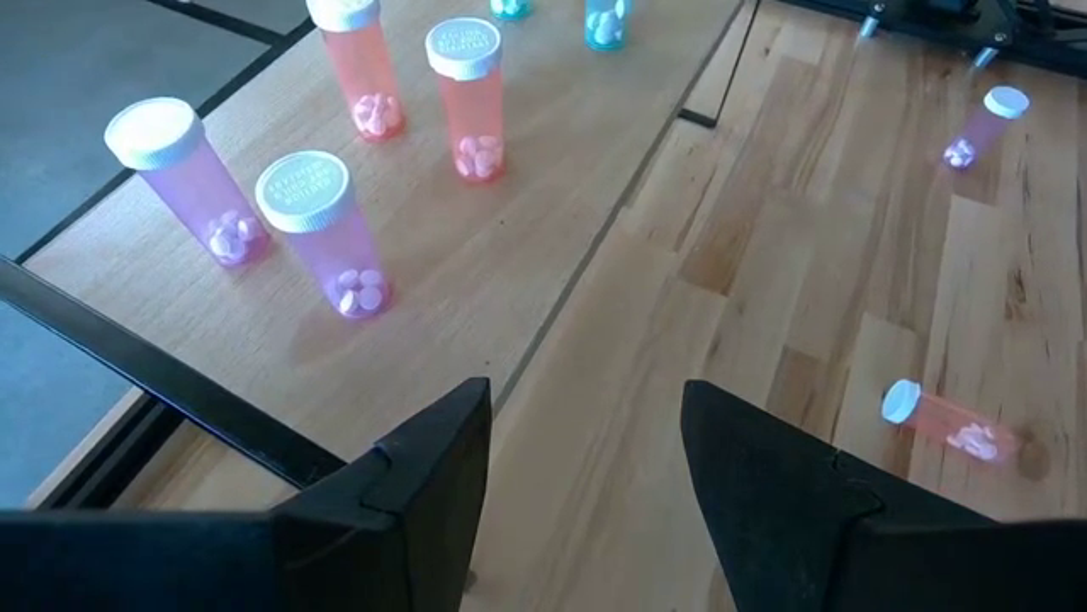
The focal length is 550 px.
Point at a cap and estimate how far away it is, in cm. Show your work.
Position in the image: (462, 39)
Edges: (427, 49), (500, 49)
Span in the image = 500 - 427 = 73 px
Actual span ≈ 2.5 cm
Distance = focal length × actual span / span in the image = 550 × 2.5 / 73 = 18.8 cm
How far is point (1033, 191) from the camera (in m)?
0.43
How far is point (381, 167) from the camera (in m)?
0.24
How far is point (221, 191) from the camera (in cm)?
19.4
